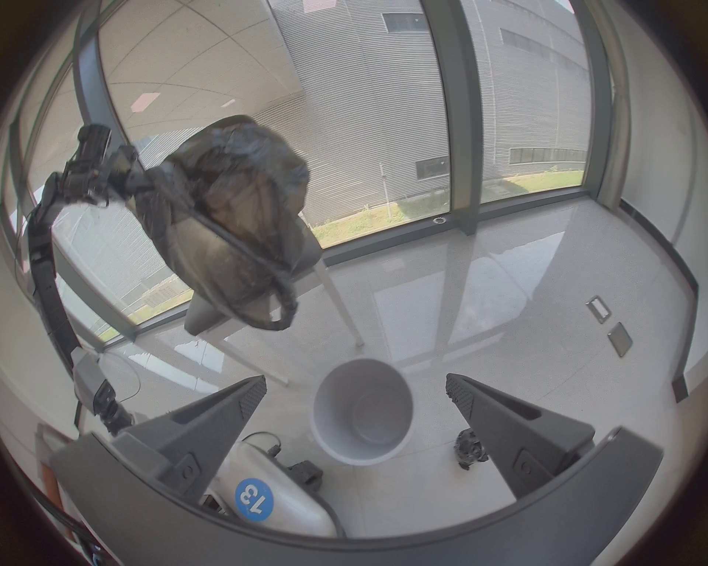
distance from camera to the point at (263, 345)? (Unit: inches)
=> About 31.4 in
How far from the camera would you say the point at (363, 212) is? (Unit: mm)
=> About 930 mm
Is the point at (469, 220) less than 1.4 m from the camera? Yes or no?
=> Yes
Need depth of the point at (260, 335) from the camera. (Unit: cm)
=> About 84.1 cm
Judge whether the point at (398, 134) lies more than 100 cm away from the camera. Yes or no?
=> No
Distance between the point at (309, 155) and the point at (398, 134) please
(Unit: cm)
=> About 39.6 cm
